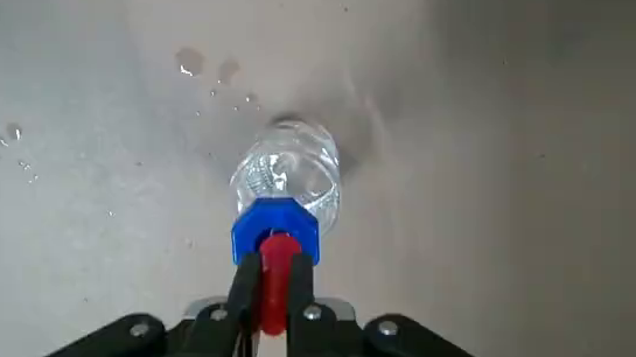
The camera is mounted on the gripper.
From the fingertips, the distance to the dropper bottle at (286,170) comes to 62 mm.
